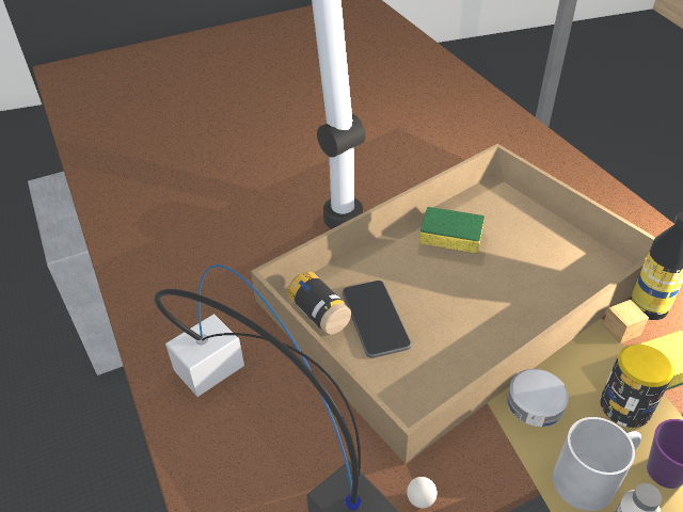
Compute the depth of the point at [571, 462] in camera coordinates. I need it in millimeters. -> Approx. 856 mm.
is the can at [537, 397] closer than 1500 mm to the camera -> Yes.
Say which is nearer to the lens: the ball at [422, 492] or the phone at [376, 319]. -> The ball.
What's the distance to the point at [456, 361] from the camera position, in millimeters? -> Approx. 1075 mm.
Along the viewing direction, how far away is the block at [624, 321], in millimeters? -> Approx. 1074 mm.
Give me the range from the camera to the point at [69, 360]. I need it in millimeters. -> Approx. 2230 mm.
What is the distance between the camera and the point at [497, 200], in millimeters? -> Approx. 1368 mm.
